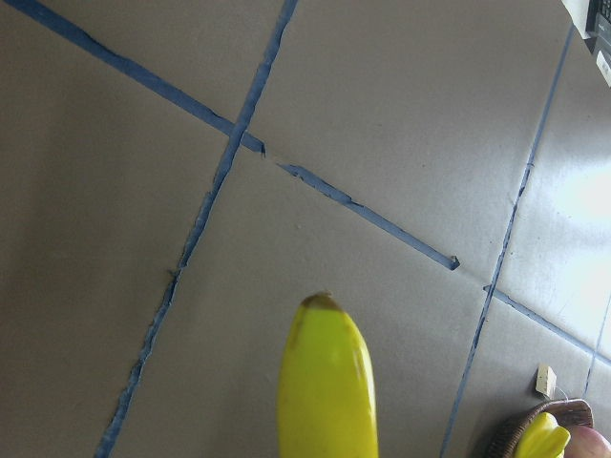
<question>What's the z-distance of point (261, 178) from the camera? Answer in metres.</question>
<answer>0.338 metres</answer>
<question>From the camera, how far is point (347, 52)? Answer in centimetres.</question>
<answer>37.7 centimetres</answer>
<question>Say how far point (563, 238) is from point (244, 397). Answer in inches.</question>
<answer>21.6 inches</answer>
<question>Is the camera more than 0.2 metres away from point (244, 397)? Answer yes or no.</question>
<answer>yes</answer>
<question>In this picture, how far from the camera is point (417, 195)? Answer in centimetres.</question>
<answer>45.0 centimetres</answer>
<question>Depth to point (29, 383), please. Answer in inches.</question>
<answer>10.2 inches</answer>
